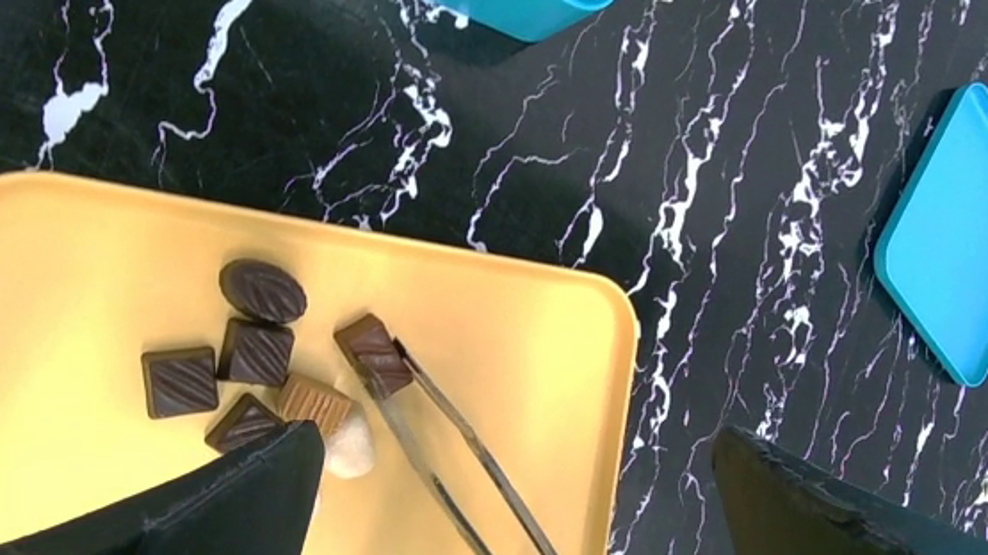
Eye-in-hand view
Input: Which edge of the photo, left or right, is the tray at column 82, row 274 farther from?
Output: Right
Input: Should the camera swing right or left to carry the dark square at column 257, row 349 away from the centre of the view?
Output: Right
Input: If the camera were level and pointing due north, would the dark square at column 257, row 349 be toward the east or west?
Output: West
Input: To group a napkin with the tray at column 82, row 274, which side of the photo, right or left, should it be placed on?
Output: Left
